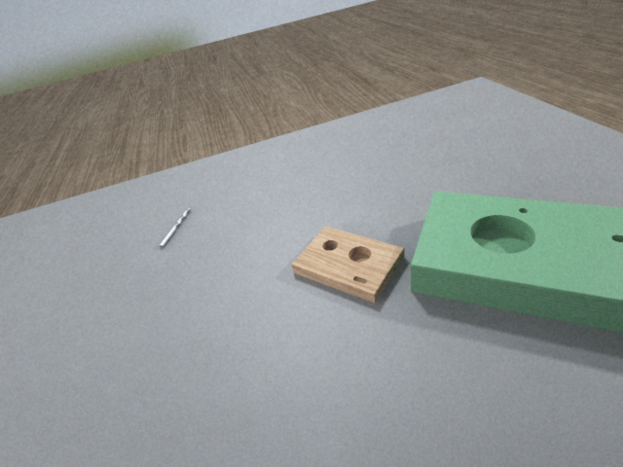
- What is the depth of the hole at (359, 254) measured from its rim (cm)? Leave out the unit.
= 0.9
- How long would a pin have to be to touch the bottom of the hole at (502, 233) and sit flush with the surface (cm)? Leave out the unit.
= 1.6
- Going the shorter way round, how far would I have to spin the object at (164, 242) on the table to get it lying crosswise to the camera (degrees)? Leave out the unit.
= 77
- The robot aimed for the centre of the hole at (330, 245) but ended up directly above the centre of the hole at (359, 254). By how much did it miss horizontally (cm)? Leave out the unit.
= 3.1
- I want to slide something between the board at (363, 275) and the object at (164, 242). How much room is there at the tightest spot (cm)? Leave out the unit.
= 15.7
